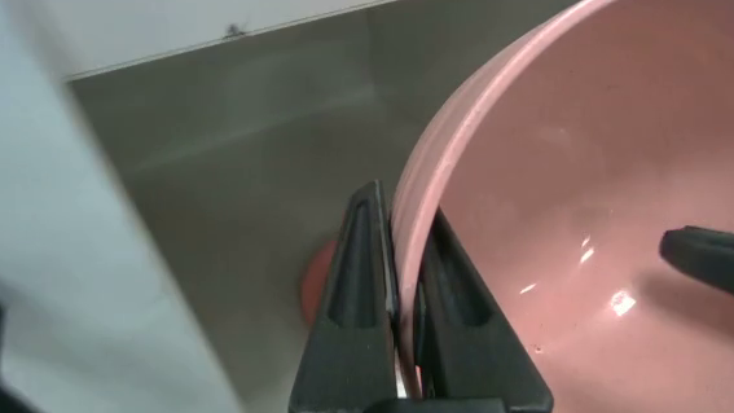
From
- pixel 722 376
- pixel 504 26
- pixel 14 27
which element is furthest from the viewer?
pixel 504 26

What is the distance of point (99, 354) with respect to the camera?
0.448 ft

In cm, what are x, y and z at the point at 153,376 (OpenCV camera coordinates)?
(-8.2, 6.5, 15.6)

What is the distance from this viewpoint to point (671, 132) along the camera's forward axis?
14.3cm

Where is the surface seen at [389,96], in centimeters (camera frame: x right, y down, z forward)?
(3.2, -16.8, 65.6)

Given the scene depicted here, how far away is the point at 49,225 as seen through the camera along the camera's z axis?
10.7 centimetres

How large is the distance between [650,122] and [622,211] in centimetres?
3.3

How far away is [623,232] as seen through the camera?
15.7 cm

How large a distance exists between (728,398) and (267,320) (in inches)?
12.79

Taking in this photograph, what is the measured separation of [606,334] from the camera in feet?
0.51

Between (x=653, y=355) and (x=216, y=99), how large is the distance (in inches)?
22.04

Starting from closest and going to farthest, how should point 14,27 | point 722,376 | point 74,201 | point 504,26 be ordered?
point 14,27 → point 74,201 → point 722,376 → point 504,26

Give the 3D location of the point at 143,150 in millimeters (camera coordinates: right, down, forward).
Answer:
(-293, -72, 545)

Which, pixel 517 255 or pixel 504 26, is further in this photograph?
pixel 504 26

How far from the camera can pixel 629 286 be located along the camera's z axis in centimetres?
15.7

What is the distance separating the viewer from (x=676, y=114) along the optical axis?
0.14m

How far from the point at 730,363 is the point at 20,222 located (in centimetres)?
21.6

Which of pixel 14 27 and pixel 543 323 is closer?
pixel 14 27

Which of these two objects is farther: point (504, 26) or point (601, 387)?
point (504, 26)

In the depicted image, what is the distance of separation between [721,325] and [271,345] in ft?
1.02

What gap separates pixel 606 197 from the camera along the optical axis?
0.15m

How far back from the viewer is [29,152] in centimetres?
9.5

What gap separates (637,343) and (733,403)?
0.098 ft
